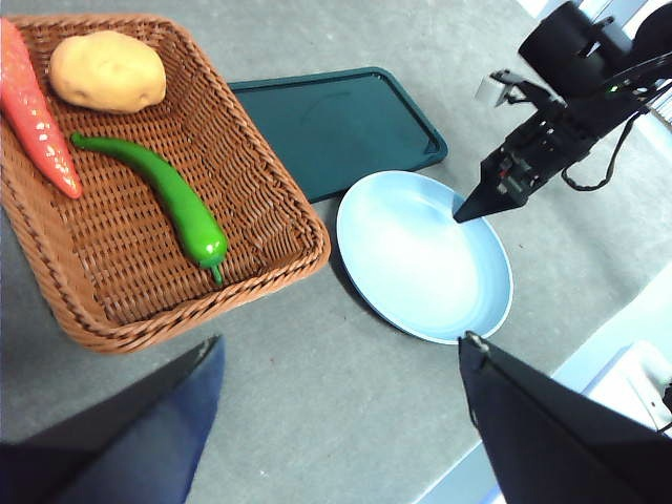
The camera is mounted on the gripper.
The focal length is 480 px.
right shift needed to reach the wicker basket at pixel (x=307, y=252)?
no
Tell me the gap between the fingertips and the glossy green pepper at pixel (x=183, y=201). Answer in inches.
11.0in
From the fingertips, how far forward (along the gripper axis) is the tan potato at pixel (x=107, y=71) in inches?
11.9in
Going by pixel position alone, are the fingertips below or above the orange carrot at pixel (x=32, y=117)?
below
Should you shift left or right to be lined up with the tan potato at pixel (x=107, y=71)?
left
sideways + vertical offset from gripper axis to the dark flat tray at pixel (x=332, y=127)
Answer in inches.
left by 0.5in, up by 0.6in
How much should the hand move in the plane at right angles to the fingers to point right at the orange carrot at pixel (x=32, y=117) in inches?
left by 9.0in, up by 1.7in
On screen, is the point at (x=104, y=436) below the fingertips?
yes
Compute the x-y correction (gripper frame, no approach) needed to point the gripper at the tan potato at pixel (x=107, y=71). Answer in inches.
left by 7.6in, up by 2.9in
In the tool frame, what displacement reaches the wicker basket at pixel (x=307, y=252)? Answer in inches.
left by 1.1in, down by 2.3in, forward by 9.3in
